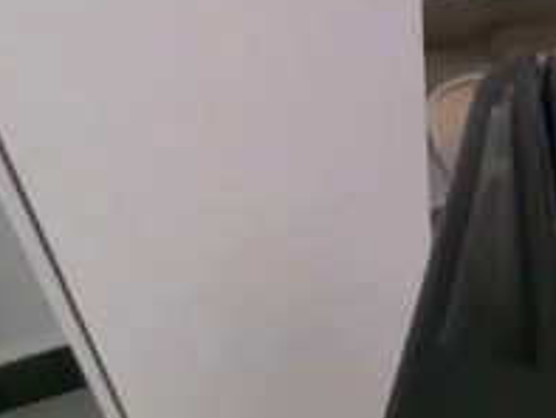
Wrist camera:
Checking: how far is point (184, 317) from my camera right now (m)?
0.615 meters
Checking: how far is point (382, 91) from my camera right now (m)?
0.527 meters
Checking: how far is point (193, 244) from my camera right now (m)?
0.572 meters
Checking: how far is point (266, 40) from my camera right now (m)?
0.482 meters
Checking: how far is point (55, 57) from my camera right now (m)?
0.458 meters
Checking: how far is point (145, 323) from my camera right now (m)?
0.607 meters
